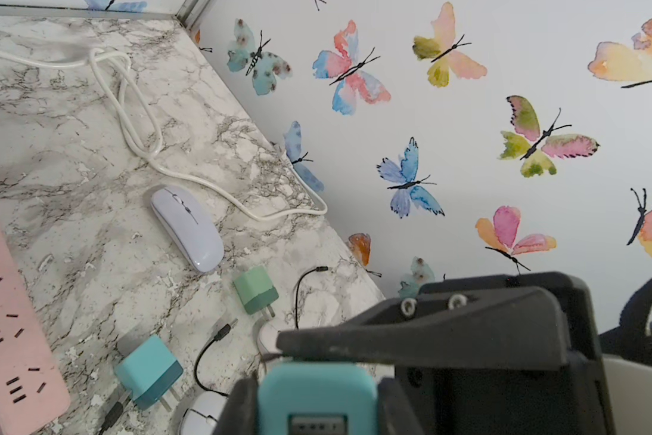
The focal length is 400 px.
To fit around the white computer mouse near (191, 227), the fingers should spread 5 cm.
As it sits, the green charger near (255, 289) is 3 cm tall.
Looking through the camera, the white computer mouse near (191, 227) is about 48 cm away.
